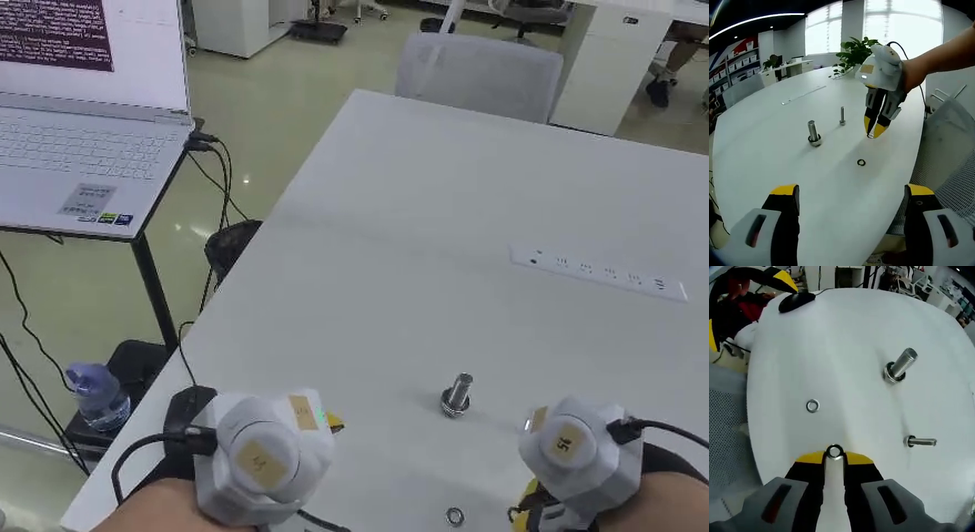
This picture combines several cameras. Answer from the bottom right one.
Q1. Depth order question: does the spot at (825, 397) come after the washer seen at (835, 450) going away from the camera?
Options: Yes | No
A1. Yes

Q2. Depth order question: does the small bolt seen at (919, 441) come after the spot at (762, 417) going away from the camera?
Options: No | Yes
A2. No

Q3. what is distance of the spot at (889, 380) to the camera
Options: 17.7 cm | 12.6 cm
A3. 17.7 cm

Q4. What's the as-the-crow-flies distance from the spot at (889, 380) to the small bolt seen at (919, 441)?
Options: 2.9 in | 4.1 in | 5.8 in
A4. 4.1 in

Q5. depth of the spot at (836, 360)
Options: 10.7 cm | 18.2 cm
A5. 18.2 cm

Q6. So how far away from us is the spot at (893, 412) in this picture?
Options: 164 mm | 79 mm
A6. 164 mm

